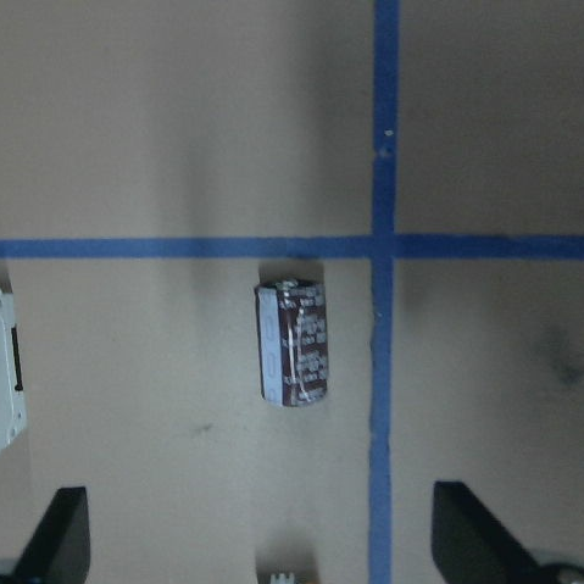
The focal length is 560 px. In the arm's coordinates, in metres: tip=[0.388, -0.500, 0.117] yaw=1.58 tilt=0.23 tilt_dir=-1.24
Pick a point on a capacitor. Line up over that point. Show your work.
Capacitor: pixel (292, 343)
Going straight down, the gripper lands at: (284, 390)
Error right in the image ≈ 0.002 m
Error up in the image ≈ 0.022 m
Image right, in the arm's axes = (cos(yaw), sin(yaw)) = (cos(1.58), sin(1.58)) = (-0.009, 1.000)
Image up, in the arm's axes = (-sin(yaw), cos(yaw)) = (-1.000, -0.009)
Move = error right × image right + error up × image up = 0.002 × (-0.009, 1.000) + 0.022 × (-1.000, -0.009) = (-0.022, 0.002) m
New position = tip + move = (0.388, -0.500) + (-0.022, 0.002) = (0.366, -0.498) m
Distance to move = √((-0.022)² + 0.002²) = 0.022 m
Lined up before moving (within 0.02 m)? 0.022 ≥ 0.02, so no
